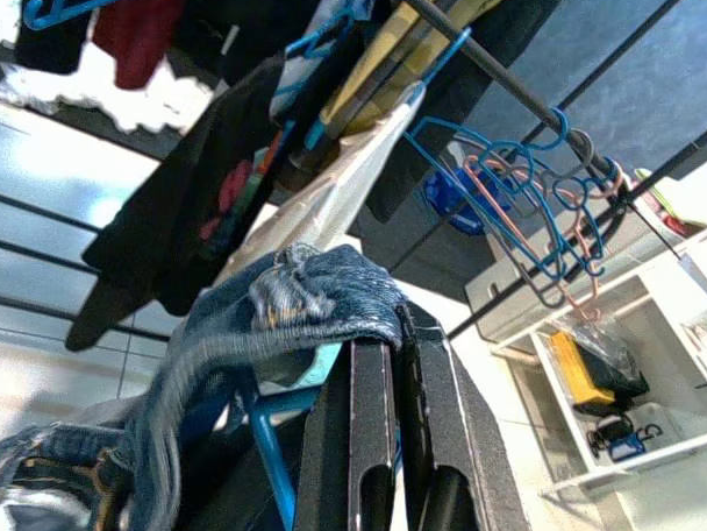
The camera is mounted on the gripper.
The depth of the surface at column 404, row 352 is 8.7 centimeters.
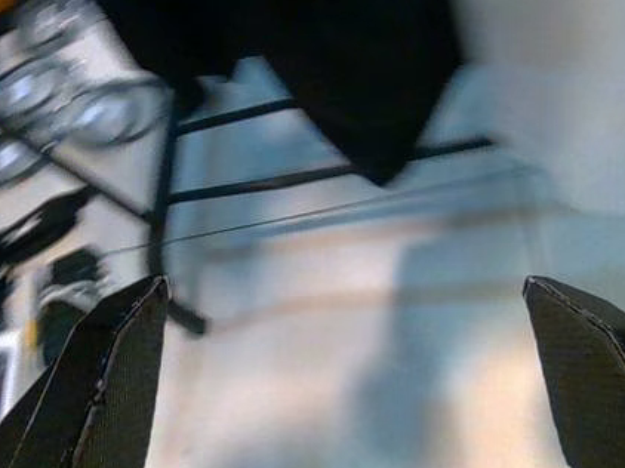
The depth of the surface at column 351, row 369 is 75.5 centimeters.
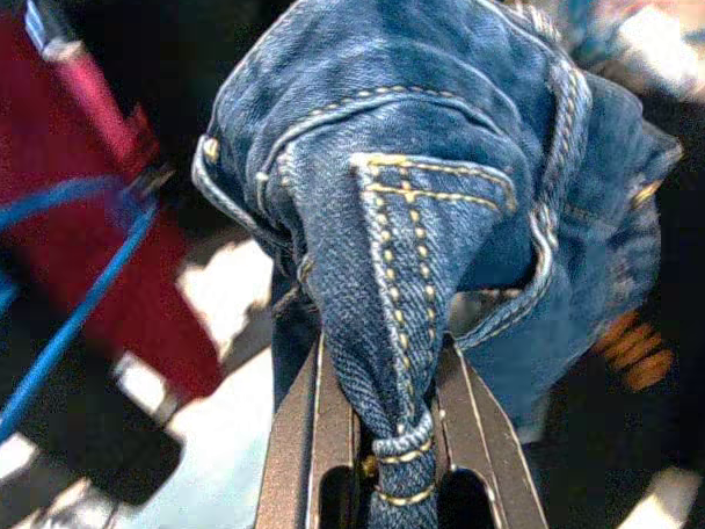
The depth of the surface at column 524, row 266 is 11.1 centimeters.
